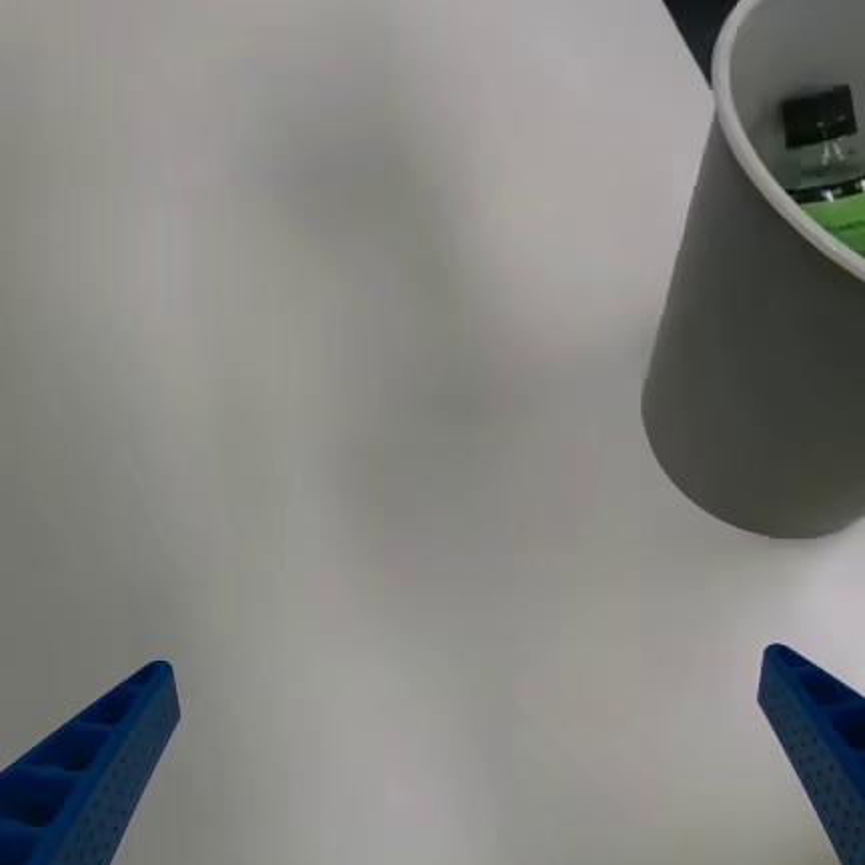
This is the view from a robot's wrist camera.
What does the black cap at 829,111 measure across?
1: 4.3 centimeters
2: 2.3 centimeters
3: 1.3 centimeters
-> 2
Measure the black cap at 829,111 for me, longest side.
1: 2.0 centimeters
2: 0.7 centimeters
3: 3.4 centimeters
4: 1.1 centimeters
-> 3
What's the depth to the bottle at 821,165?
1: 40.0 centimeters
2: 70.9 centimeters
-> 1
